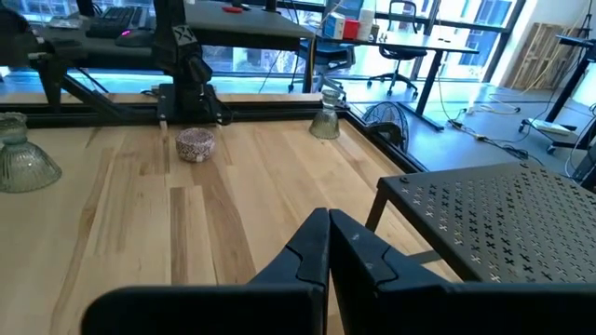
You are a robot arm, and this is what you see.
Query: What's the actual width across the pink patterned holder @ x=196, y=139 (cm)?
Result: That'd be about 6.1 centimeters.
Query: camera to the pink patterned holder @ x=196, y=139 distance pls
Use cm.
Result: Looks like 50.1 centimeters.
